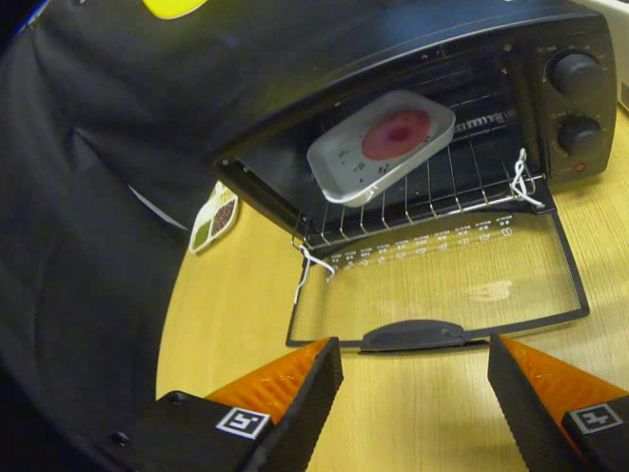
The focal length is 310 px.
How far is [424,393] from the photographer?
7.66 inches

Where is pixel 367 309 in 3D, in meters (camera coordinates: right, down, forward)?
(0.046, 0.079, 0.275)

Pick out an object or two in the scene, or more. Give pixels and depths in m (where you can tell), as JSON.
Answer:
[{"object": "food tray", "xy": [380, 146], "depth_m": 0.295}, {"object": "door handle", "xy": [413, 336], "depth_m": 0.226}, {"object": "oven", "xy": [429, 98]}]

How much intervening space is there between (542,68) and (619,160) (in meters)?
0.18

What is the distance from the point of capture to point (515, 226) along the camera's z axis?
229mm

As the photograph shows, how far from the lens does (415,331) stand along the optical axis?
0.748 ft

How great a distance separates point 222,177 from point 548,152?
27.3 centimetres

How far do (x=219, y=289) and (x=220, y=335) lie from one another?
0.286ft

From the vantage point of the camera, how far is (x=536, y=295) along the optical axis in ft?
0.60

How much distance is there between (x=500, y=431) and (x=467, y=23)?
31.3cm

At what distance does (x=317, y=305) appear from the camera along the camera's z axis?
31.6 centimetres

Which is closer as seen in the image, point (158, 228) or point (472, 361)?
point (472, 361)

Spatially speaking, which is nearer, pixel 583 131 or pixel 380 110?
pixel 583 131

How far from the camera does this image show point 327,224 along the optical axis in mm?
318

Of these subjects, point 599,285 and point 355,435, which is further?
point 355,435

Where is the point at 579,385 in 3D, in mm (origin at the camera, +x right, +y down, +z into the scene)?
(85, 67, 65)

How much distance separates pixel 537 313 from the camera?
174 millimetres

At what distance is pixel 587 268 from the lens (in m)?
0.16
